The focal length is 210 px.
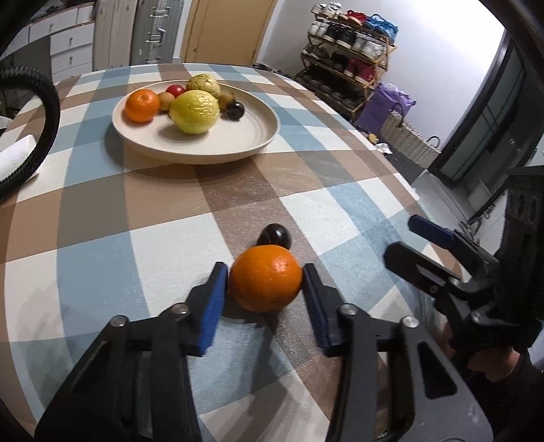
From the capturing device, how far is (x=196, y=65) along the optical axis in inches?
17.26

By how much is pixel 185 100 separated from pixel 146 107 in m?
0.06

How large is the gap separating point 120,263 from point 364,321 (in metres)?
0.16

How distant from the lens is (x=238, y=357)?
118mm

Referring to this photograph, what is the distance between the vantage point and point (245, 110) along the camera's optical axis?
0.30m

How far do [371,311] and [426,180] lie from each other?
261.3 centimetres

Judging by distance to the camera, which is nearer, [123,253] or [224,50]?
[123,253]

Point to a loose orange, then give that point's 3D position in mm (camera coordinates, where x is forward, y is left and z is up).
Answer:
[265, 278], at (110, 3, -31)

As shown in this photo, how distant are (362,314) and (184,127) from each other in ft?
0.78

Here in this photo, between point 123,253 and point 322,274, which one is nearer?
point 123,253

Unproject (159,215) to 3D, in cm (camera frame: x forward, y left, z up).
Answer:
(16.0, 9.3, 0.4)

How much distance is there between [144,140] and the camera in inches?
7.92

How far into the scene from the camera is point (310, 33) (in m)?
1.34

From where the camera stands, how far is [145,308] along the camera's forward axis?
115mm

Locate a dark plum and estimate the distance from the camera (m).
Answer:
[275, 236], 0.159 m

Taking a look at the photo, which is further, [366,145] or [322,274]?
[366,145]

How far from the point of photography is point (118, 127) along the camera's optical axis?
16.4 cm

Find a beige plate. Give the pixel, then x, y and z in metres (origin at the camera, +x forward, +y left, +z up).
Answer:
(235, 141), at (0.249, 0.045, 0.099)

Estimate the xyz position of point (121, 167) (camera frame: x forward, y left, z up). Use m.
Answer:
(0.172, 0.154, 0.054)

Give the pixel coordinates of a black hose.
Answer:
[48, 110]

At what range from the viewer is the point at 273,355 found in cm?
12.6
